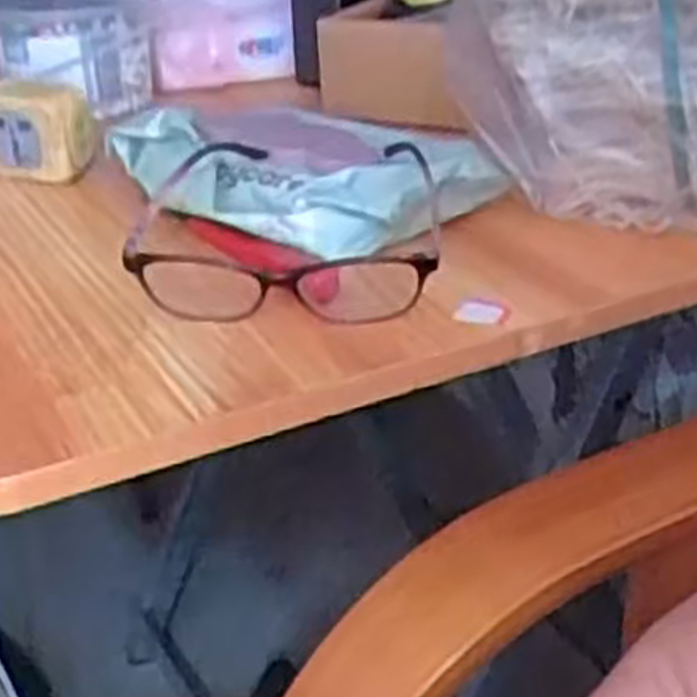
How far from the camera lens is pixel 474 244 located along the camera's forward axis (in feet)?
2.004

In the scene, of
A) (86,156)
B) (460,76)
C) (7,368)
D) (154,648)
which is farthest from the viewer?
(154,648)

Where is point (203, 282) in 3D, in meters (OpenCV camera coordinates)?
(-0.066, -0.030, 0.541)

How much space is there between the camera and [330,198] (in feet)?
1.931

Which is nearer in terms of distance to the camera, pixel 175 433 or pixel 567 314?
pixel 175 433

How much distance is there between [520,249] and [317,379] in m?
0.173

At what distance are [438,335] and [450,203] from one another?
116 mm

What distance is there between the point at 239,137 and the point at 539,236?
0.579 feet

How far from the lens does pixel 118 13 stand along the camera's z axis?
2.798 feet

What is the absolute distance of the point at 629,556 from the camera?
0.557m

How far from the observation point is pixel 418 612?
0.556m

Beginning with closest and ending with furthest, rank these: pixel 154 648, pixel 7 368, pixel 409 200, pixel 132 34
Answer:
pixel 7 368
pixel 409 200
pixel 132 34
pixel 154 648

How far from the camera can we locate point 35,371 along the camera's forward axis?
0.508m

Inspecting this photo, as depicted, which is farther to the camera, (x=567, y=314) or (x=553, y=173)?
(x=553, y=173)

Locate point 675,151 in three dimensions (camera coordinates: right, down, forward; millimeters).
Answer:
(165, -100, 585)

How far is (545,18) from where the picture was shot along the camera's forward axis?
59.4cm

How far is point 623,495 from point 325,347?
0.597ft

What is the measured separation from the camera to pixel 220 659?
1.419 meters

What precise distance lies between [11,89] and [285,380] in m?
0.326

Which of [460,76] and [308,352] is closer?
[308,352]

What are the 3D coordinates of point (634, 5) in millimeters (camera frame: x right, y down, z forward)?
(141, -169, 569)

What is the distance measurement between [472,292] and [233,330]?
0.113 metres

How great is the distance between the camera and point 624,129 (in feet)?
1.981
